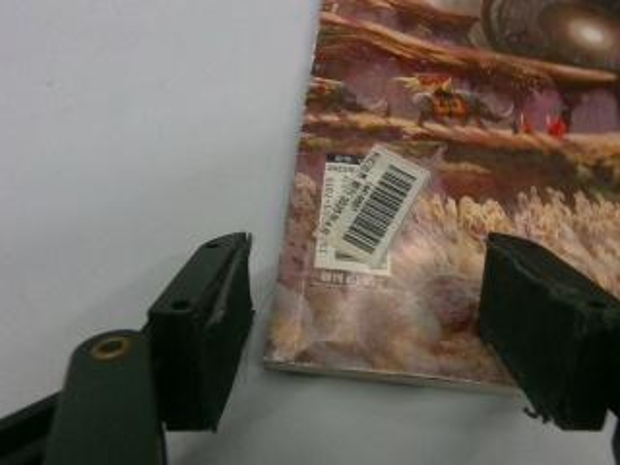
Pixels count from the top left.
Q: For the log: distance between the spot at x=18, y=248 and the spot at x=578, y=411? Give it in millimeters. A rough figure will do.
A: I get 131 millimetres.
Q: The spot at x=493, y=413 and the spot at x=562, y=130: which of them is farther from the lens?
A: I'd go with the spot at x=562, y=130.
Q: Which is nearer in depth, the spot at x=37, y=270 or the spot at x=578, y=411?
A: The closer one is the spot at x=578, y=411.
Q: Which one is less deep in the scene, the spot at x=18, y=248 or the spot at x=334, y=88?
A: The spot at x=18, y=248 is closer to the camera.
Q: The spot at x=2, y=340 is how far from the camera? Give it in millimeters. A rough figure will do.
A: Its depth is about 101 millimetres.
